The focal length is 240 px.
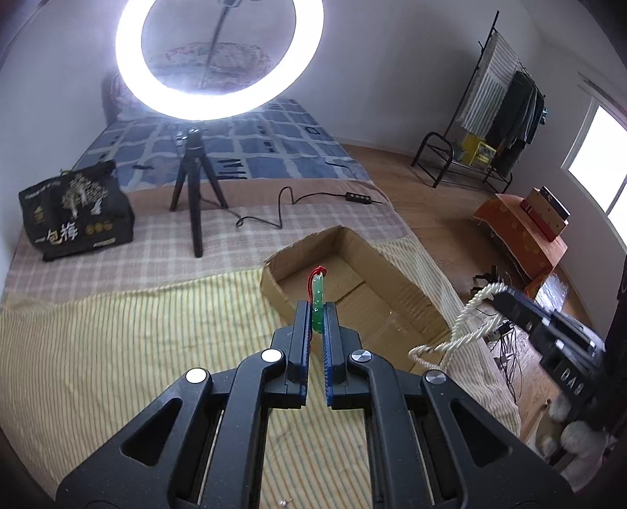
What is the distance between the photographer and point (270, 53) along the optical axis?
223 millimetres

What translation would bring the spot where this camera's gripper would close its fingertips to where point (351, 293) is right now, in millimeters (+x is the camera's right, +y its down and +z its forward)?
(61, 39, 255)

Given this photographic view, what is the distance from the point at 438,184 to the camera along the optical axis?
1790 mm

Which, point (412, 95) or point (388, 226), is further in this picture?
point (412, 95)

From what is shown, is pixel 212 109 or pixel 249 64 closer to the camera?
pixel 249 64

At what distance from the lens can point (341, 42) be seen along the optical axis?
1.123m

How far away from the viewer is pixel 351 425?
244 mm

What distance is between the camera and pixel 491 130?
1.713 meters

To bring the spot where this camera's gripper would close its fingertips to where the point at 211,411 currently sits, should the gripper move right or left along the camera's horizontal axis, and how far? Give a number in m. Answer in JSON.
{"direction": "left", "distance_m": 0.032}

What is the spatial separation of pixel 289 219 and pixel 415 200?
3.967 ft

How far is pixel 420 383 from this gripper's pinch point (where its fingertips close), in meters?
0.076

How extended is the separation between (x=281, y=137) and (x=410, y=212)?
0.868 m

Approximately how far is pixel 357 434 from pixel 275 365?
0.267m

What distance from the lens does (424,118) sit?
1.766 metres

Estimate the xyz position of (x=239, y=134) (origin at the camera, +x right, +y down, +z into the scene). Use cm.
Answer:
(-26.4, -39.7, 75.9)

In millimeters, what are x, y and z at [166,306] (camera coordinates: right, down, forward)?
(-209, 84, 288)

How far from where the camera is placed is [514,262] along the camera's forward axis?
1240 millimetres

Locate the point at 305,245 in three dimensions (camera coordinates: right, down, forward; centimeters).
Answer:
(-1.4, -0.3, 36.5)

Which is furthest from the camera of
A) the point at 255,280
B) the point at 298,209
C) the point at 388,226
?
the point at 388,226

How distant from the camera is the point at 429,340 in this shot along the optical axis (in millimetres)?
346

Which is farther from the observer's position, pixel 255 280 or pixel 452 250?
pixel 452 250

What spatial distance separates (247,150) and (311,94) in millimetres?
1033

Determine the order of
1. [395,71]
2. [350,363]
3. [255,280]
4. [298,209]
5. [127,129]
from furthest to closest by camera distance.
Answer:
1. [395,71]
2. [127,129]
3. [298,209]
4. [255,280]
5. [350,363]

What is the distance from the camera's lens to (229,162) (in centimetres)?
61.3

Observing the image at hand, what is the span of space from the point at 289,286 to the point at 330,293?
6.6cm

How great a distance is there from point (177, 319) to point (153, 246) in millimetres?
151

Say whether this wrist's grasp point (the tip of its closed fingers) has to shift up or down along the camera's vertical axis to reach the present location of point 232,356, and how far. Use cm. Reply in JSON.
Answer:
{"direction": "down", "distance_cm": 10.4}
